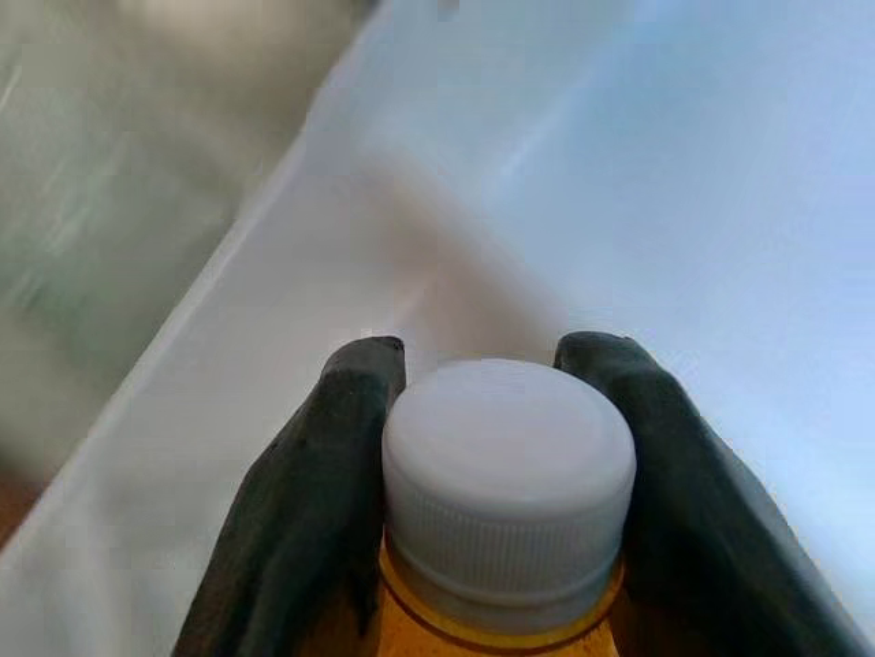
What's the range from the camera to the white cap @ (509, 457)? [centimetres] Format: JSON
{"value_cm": 5.9}
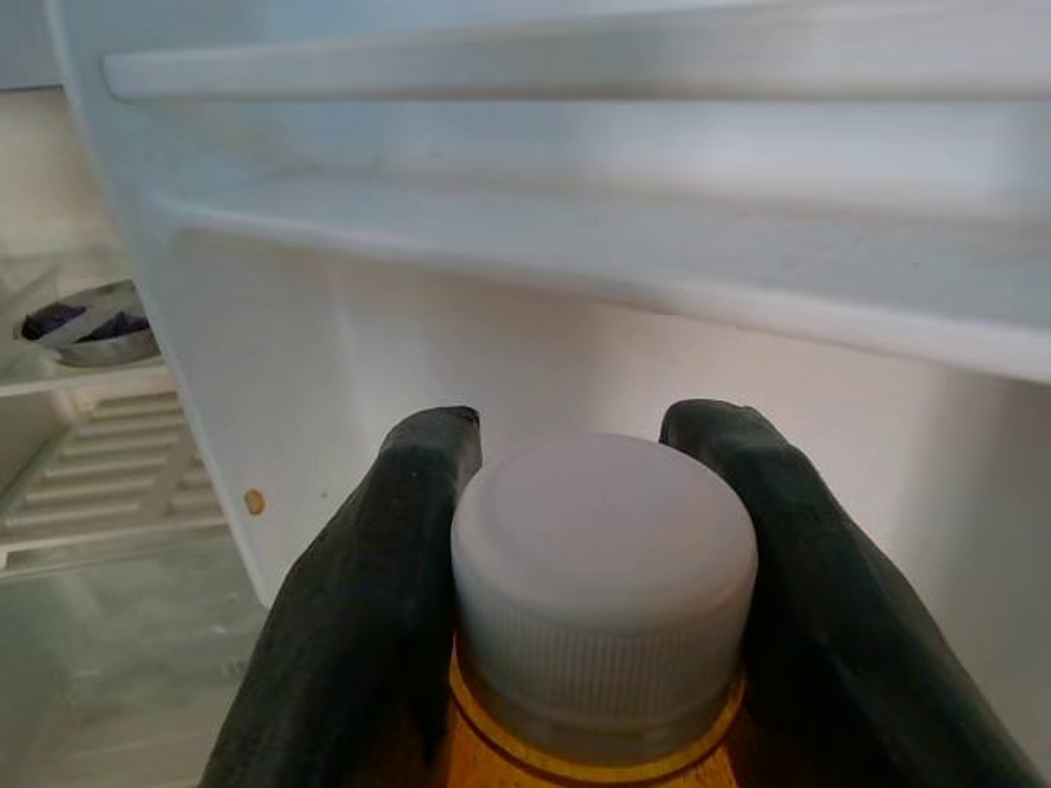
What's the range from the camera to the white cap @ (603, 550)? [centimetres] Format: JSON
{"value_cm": 5.9}
